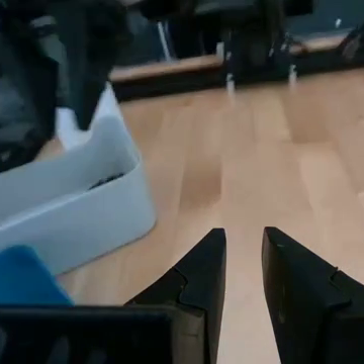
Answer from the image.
i need the depth for the spot at pixel (50, 205)
Tell me briefly.
Roughly 41.7 cm.

Estimate how far from the lens the spot at pixel (95, 253) is. Tell me briefly.
Roughly 32.5 cm from the viewpoint.

distance from the spot at pixel (212, 150) to the spot at pixel (96, 226)? Tell me briefly.
Just about 19.5 cm.

How far from the spot at pixel (95, 253) is the spot at pixel (354, 150)? Tell me briefly.
About 31.2 cm apart.

Along the optical axis, what's the offset from the spot at pixel (186, 242) to the spot at pixel (354, 150)? Tell me briefly.
Around 5.0 cm deeper.

The spot at pixel (212, 150) further away than the spot at pixel (128, 292)? True or false?
true

What's the distance to the spot at pixel (96, 226) from the camera position? Tell me briefly.
About 30.5 cm from the camera.

How far from the spot at pixel (50, 205) is the spot at pixel (128, 292)? Tell me briefly.
Roughly 18.1 cm in a straight line.

